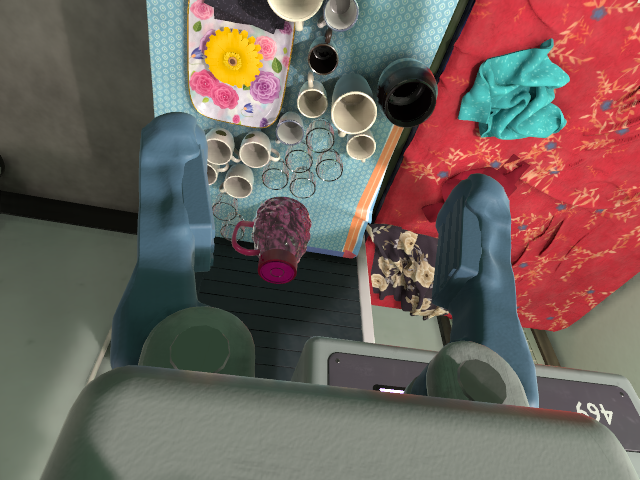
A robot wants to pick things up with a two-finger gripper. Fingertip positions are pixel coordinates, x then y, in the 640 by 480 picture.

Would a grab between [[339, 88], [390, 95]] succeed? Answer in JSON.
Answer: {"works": false, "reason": "finger_hits_object"}

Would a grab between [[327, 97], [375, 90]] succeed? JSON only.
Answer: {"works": true}

